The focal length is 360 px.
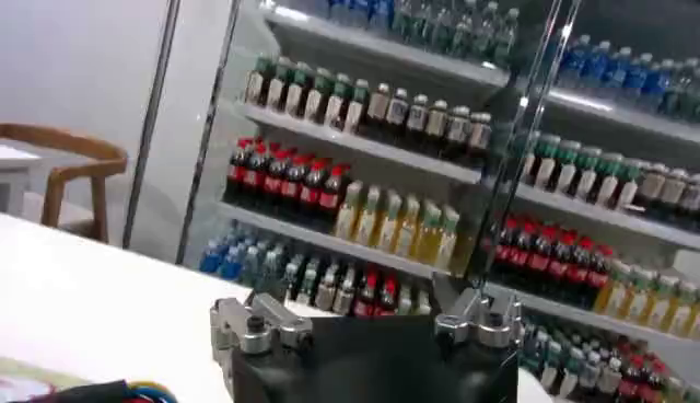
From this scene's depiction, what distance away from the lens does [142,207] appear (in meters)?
1.936

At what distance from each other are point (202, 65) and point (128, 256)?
61.21 inches

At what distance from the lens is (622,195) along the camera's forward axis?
1244 millimetres

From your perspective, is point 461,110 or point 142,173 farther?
point 142,173

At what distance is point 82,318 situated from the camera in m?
0.380

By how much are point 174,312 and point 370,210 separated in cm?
88.7

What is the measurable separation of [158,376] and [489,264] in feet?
3.414

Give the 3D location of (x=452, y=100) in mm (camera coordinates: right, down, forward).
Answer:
(407, -450, 1503)

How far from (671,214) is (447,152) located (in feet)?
2.698

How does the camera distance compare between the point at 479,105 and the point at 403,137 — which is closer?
the point at 403,137

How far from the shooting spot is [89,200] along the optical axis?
1.912m

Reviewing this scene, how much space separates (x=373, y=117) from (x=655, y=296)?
46.01 inches

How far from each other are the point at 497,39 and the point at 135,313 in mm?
1287

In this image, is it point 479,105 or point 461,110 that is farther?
point 479,105

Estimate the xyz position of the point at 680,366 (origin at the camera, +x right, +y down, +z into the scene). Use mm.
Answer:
(1441, 694, 1586)

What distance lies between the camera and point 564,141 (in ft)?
4.075

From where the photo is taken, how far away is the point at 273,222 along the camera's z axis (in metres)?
1.260

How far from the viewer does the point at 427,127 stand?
125.4 cm

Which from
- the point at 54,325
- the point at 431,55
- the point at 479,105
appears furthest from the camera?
the point at 479,105

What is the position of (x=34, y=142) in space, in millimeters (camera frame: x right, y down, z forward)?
(-1350, -276, 1512)

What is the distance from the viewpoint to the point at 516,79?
1.155 meters

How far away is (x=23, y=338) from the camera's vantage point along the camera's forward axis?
0.331 m

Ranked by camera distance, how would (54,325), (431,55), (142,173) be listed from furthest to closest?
(142,173)
(431,55)
(54,325)
